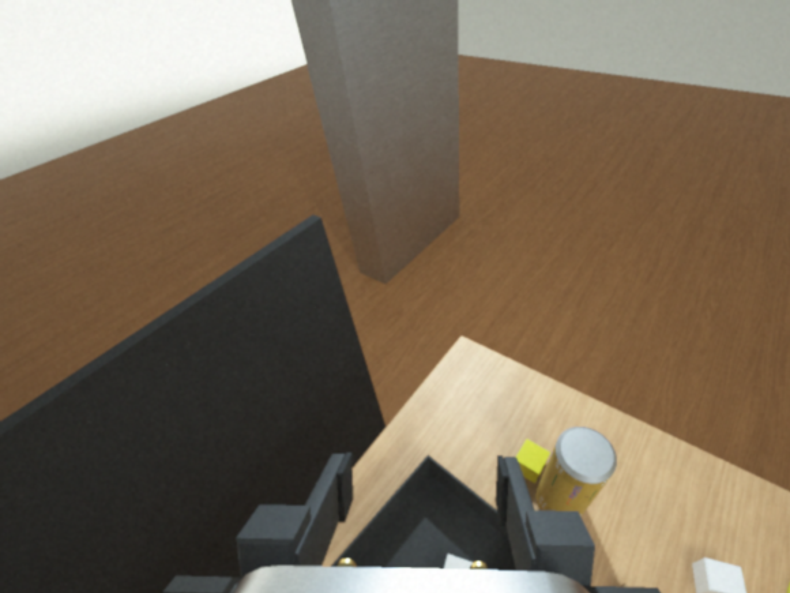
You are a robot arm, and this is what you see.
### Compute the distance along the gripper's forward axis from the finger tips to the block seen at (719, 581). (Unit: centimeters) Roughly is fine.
approximately 17 centimeters

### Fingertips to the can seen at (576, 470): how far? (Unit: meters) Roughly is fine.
approximately 0.23 meters

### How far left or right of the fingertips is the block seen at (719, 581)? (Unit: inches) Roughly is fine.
11 inches right

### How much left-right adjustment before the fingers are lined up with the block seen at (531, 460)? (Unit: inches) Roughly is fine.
4 inches right

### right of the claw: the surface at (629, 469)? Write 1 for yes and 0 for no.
1

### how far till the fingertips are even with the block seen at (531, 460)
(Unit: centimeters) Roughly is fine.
approximately 27 centimeters

